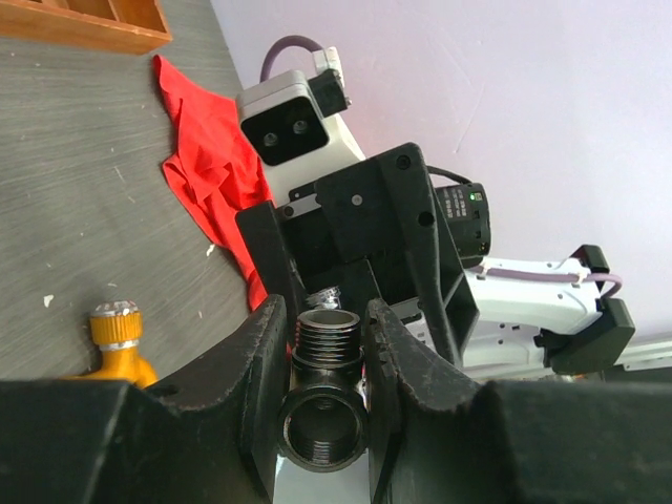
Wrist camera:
Judge whether the spot at pixel 617,197 lies more than 96 cm away from the camera. True or false?

False.

Which one is more in the foreground, the spot at pixel 211,247 or the spot at pixel 353,207? Answer in a sentence.

Of the spot at pixel 211,247 and the spot at pixel 353,207, nearest the camera position is the spot at pixel 353,207.

Guess how far the spot at pixel 411,399 is from the lens. Use cm. Answer in a sentence.

Along the camera's viewing axis, the spot at pixel 411,399 is 6.7 cm out.

i need the depth for the spot at pixel 375,281
Use cm. Answer in a sentence.

The range from the camera to the spot at pixel 375,281 is 24.9 cm.

the camera and the spot at pixel 600,145 more than 100 cm apart? True or false?

False.

What's the depth of the spot at pixel 296,375 in this frame (cm)? Answer in a sentence.

The camera is separated from the spot at pixel 296,375 by 12.5 cm.

Roughly how far is the spot at pixel 353,207 from the spot at pixel 617,197 in the actual scene (cm)? Answer in a sentence.

The estimated distance from the spot at pixel 617,197 to the spot at pixel 353,207 is 65.7 cm.

